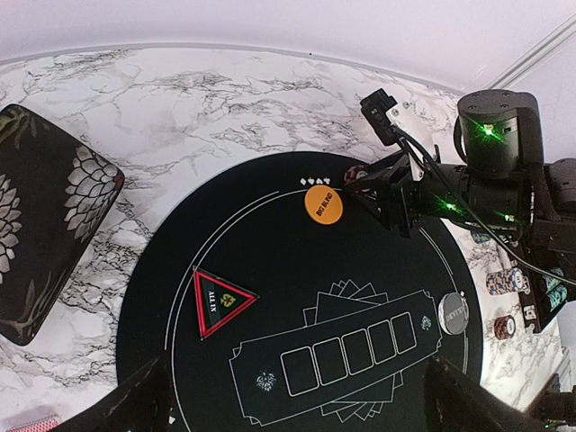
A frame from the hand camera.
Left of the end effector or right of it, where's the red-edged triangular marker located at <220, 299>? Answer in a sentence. Relative to the gripper, the red-edged triangular marker located at <220, 299> is on the left.
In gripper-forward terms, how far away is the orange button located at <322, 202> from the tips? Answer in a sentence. To be level with the orange button located at <322, 202>, the gripper must still advance 267 millimeters.
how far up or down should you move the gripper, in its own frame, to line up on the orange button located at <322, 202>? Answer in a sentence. The TCP, moving up or down in the end effector's frame to center on the orange button located at <322, 202>, needs to go 39 millimeters down.
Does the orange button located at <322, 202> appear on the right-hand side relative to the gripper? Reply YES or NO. YES.
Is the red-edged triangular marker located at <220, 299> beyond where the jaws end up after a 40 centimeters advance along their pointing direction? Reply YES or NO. NO.
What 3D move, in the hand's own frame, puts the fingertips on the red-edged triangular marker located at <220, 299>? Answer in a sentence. The TCP reaches the red-edged triangular marker located at <220, 299> after a tool-frame translation of 70 millimeters to the left, 93 millimeters down and 156 millimeters forward.
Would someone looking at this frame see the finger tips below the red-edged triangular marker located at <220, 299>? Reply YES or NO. YES.
